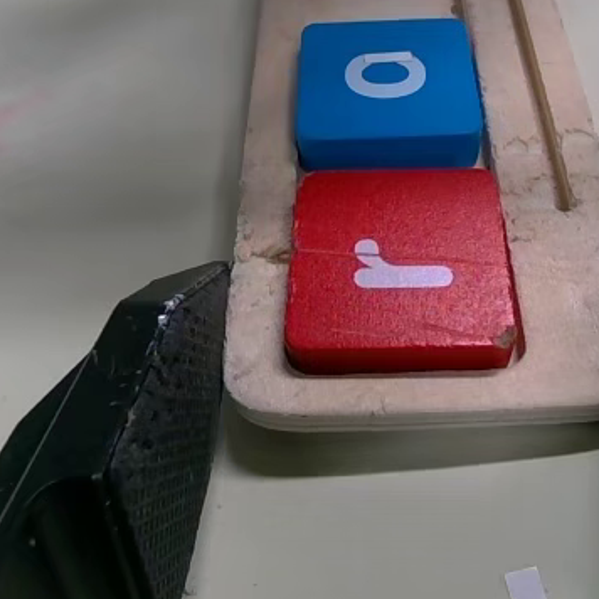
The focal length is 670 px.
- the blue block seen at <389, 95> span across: 3 centimeters.
